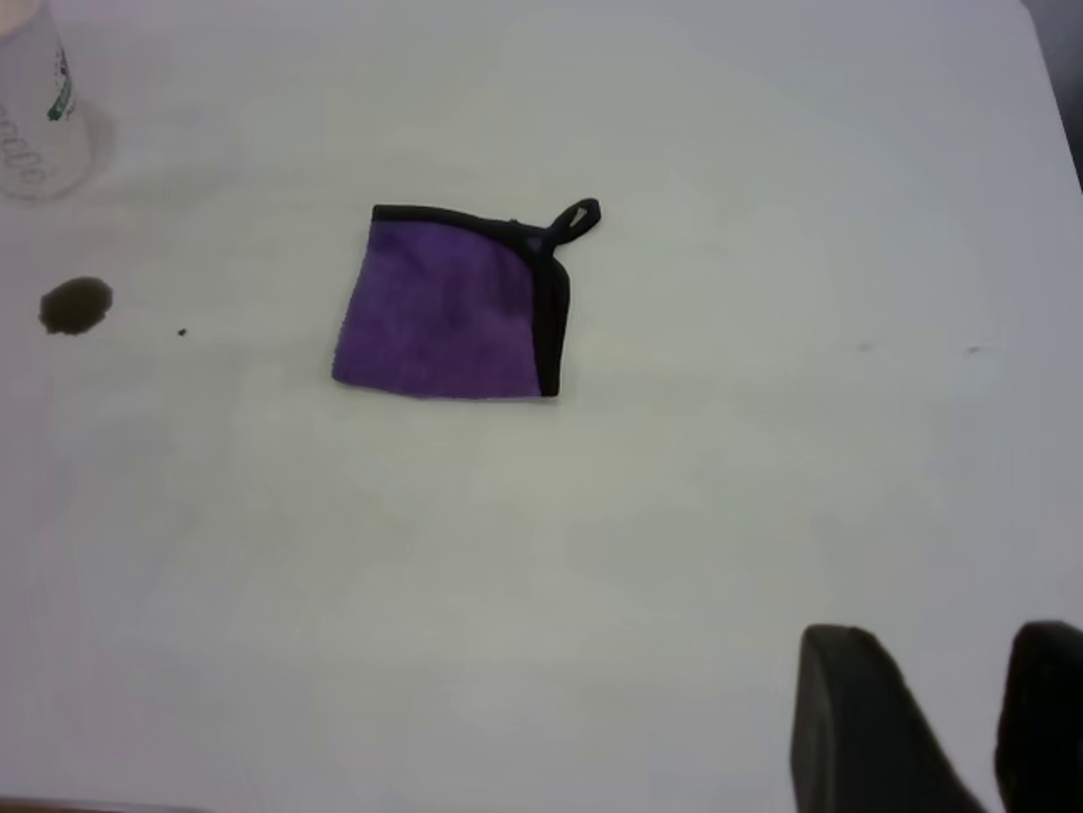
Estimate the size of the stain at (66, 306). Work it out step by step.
Physical span ≈ 3.8 cm
Edge pixels: (41, 306), (110, 306)
Span in pixels = 110 − 41 = 69 px
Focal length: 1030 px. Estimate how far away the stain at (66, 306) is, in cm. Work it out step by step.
Depth = focal length × physical span / span in pixels = 1030 × 3.8 / 69 = 56.7 cm
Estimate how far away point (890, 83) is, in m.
0.67
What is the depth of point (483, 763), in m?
0.44
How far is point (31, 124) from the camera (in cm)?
56.4
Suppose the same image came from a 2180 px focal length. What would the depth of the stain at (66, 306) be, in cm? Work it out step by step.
Depth = focal length × physical span / span in pixels = 2180 × 3.8 / 69 = 120.1 cm
